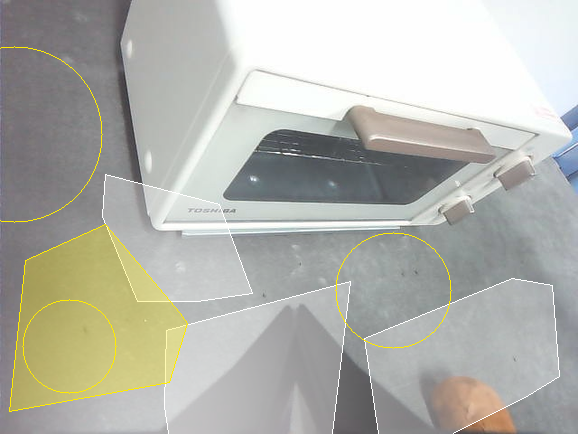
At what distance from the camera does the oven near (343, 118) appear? Roughly 260 mm
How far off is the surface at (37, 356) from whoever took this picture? Roughly 265 mm
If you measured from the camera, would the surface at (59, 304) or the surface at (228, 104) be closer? The surface at (228, 104)
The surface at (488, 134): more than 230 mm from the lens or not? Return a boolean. True
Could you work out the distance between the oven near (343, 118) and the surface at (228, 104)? Roughly 78 mm
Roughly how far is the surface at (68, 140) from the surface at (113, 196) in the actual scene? Roughly 63 mm
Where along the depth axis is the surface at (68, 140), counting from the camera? Roughly 355 mm
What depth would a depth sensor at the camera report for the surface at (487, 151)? Roughly 307 mm
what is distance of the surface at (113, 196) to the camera Roughly 350 mm
